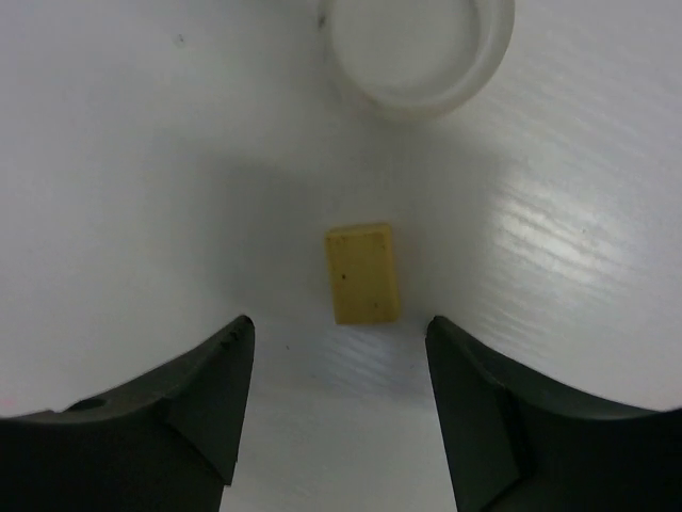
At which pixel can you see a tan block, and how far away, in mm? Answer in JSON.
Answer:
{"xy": [362, 273], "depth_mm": 136}

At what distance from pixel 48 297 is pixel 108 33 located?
10.6 centimetres

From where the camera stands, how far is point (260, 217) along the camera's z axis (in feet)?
0.48

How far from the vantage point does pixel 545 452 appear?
0.205 ft

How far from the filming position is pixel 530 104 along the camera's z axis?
12.5 centimetres

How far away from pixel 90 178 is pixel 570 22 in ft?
0.54

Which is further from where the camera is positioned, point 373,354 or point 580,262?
point 373,354

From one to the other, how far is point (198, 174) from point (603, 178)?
5.21 inches

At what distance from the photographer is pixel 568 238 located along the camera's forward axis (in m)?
0.14

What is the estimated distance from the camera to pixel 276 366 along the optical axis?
0.542 ft

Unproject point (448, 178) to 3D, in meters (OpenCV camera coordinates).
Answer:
(0.033, -0.026, 0.135)

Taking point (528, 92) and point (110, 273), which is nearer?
point (528, 92)

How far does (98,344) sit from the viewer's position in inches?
6.88

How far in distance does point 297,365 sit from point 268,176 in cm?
7.3

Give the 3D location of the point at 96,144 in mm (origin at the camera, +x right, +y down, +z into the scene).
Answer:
(-89, -41, 148)

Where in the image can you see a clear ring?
(418, 48)

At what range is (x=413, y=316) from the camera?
5.93 inches

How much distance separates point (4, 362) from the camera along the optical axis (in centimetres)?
18.5

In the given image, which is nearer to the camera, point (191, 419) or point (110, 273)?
point (191, 419)
